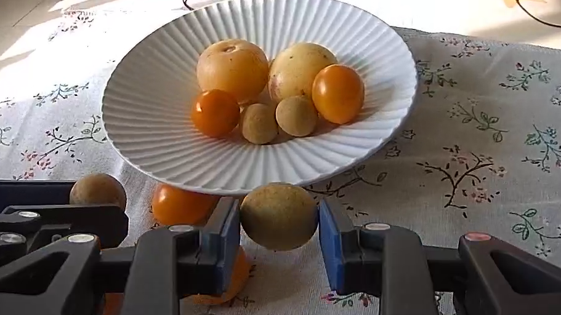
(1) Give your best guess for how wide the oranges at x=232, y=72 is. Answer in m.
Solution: about 0.049 metres
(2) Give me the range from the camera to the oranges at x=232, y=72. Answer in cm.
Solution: about 29.7 centimetres
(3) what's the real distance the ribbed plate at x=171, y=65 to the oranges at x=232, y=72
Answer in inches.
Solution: about 2.6 inches
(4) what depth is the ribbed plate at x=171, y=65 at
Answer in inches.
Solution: about 13.4 inches
